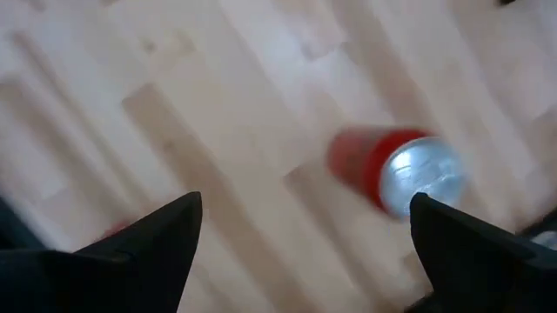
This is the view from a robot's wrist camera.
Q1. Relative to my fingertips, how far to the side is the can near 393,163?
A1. right: 5.6 centimetres

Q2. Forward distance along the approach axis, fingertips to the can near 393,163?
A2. approx. 6.1 centimetres

